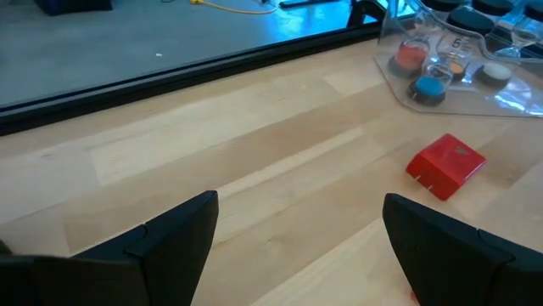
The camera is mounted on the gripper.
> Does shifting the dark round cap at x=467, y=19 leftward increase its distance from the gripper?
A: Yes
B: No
B
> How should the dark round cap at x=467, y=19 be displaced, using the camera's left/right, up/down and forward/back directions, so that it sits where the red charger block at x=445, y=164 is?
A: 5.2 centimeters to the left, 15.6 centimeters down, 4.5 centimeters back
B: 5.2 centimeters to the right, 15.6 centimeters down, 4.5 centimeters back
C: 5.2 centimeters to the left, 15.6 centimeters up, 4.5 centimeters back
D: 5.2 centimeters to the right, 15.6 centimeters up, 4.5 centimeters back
A
